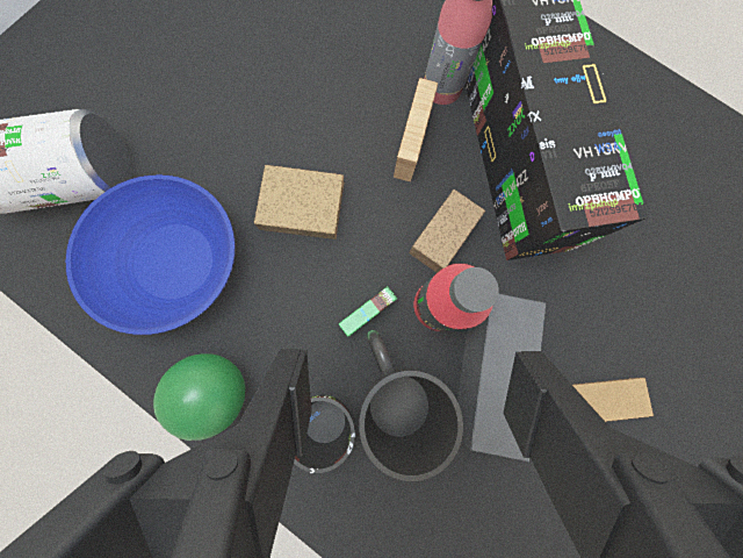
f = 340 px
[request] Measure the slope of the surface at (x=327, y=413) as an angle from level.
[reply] 0°.
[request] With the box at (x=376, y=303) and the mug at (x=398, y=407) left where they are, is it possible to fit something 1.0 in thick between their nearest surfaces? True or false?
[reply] False.
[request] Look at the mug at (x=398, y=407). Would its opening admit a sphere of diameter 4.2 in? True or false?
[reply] False.
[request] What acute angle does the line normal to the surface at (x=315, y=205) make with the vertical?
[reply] 0°.
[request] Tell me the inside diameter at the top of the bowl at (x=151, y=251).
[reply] 5.2 in.
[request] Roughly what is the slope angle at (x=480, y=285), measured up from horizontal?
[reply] 0°.
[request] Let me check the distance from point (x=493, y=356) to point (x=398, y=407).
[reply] 3.9 in.
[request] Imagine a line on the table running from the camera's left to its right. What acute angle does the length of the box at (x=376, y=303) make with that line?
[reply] 38°.
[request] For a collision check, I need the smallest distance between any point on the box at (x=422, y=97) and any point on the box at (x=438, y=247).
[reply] 1.6 in.
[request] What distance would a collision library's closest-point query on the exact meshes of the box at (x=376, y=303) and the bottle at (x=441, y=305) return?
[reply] 0.7 in.
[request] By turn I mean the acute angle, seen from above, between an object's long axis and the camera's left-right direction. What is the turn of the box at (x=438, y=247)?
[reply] 54°.
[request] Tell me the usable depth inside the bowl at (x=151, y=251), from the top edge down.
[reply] 1.4 in.
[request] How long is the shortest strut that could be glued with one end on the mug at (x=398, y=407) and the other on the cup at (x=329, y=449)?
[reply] 0.2 in.
